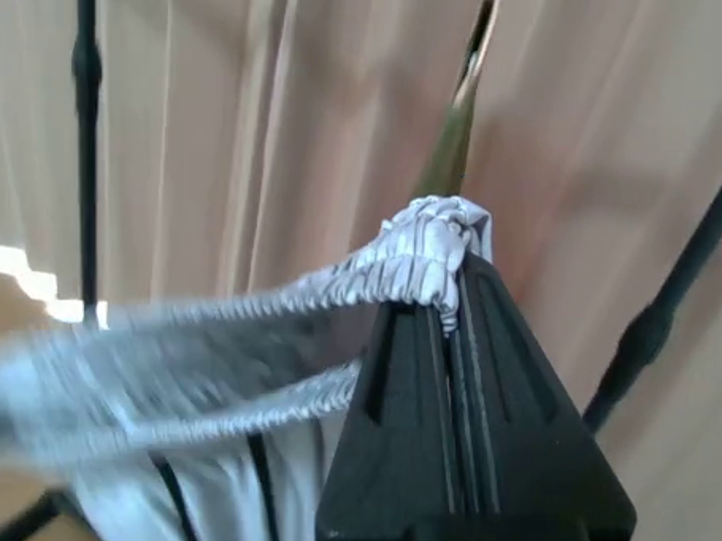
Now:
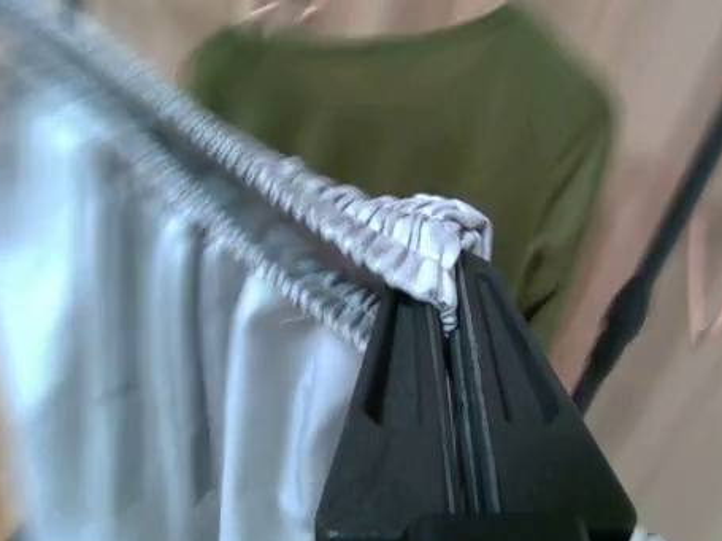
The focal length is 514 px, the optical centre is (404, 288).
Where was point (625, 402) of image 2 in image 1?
[627, 429]
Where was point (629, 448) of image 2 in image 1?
[628, 475]
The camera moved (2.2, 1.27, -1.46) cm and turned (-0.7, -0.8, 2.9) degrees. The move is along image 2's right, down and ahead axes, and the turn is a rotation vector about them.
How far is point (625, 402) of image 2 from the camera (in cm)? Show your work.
In image 1: (627, 429)
Lens distortion: small
Without the rotation = (627, 429) rotated by (0.7, 0.8, -2.9) degrees = (642, 411)
Parallax in x = 642 - 625 = 17 px
Pixels from centre = 642 - 404 = 238 px
Depth = (focal length * move right - pixels from centre * move ahead) / parallax = (514 * 2.2 - 238 * (-1.46)) / 17 = (1130.8 - (-347.48)) / 17 = 1478.28 / 17 = 87.0 cm
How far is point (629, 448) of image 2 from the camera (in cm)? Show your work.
In image 1: (628, 475)
Lens distortion: small
Without the rotation = (628, 475) rotated by (0.7, 0.8, -2.9) degrees = (645, 457)
Parallax in x = 645 - 629 = 16 px
Pixels from centre = 645 - 404 = 241 px
Depth = (focal length * move right - pixels from centre * move ahead) / parallax = (514 * 2.2 - 241 * (-1.46)) / 16 = (1130.8 - (-351.86)) / 16 = 1482.66 / 16 = 92.7 cm
